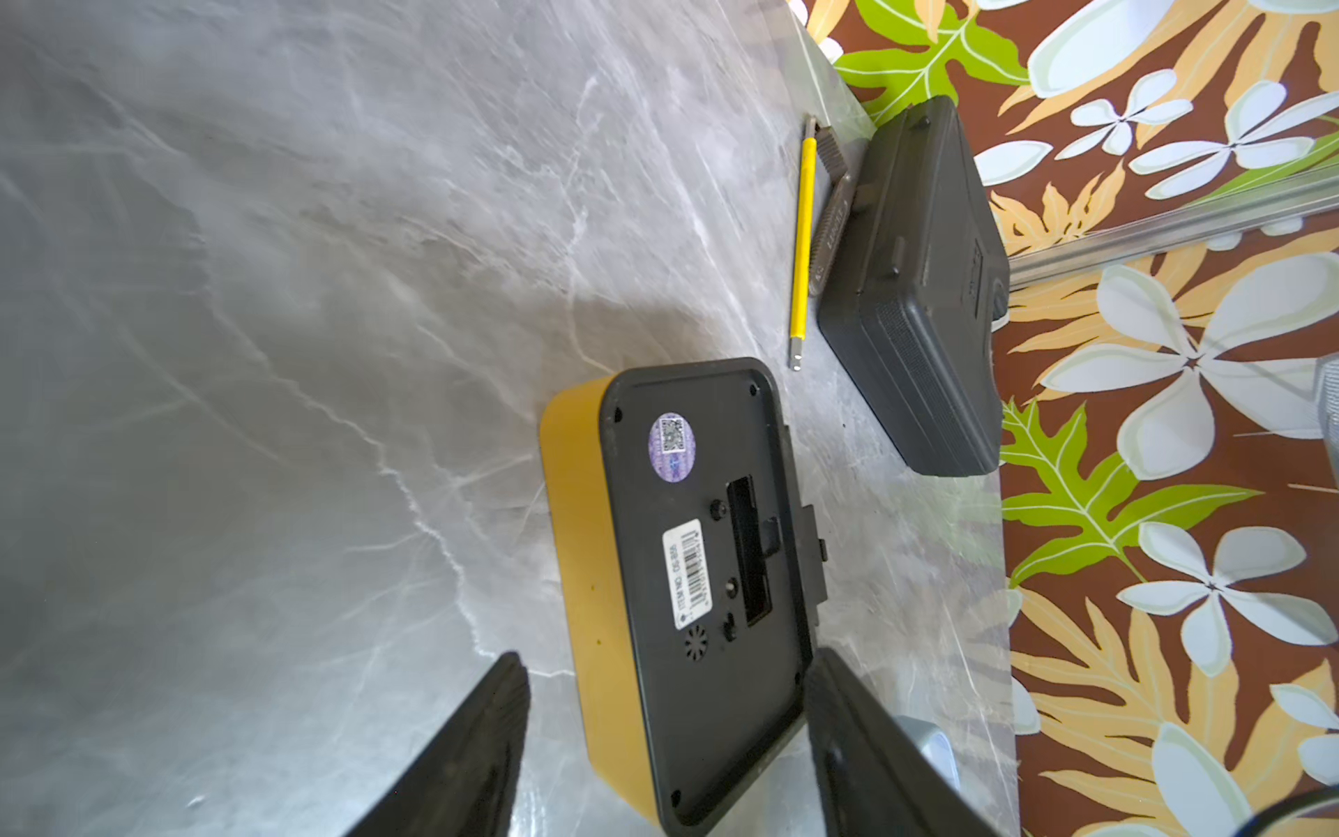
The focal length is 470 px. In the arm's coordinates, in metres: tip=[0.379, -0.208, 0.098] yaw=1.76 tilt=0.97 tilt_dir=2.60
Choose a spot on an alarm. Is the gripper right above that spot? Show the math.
Alarm: pixel (695, 710)
Spot straight below the gripper: (488, 615)
Gap right in the image ≈ 0.060 m
Gap up in the image ≈ -0.032 m
Image right, in the arm's axes = (cos(yaw), sin(yaw)) = (cos(1.76), sin(1.76)) = (-0.188, 0.982)
Image up, in the arm's axes = (-sin(yaw), cos(yaw)) = (-0.982, -0.188)
Move = gap right · image right + gap up · image up = 0.060 · (-0.188, 0.982) + (-0.032) · (-0.982, -0.188) = (0.020, 0.065) m
Goal = tip + move = (0.379, -0.208) + (0.020, 0.065) = (0.399, -0.143) m
Distance to move = √(0.020² + 0.065²) = 0.068 m
Lined up (within 0.02 m)? 0.068 ≥ 0.02, so no
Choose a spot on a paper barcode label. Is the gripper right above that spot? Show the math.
Paper barcode label: pixel (688, 572)
Spot straight below the gripper: (488, 615)
Gap right in the image ≈ 0.056 m
Gap up in the image ≈ 0.012 m
Image right, in the arm's axes = (cos(yaw), sin(yaw)) = (cos(1.76), sin(1.76)) = (-0.188, 0.982)
Image up, in the arm's axes = (-sin(yaw), cos(yaw)) = (-0.982, -0.188)
Move = gap right · image right + gap up · image up = 0.056 · (-0.188, 0.982) + 0.012 · (-0.982, -0.188) = (-0.022, 0.053) m
Goal = tip + move = (0.379, -0.208) + (-0.022, 0.053) = (0.357, -0.155) m
Distance to move = √((-0.022)² + 0.053²) = 0.057 m
Lined up (within 0.02 m)? 0.057 ≥ 0.02, so no
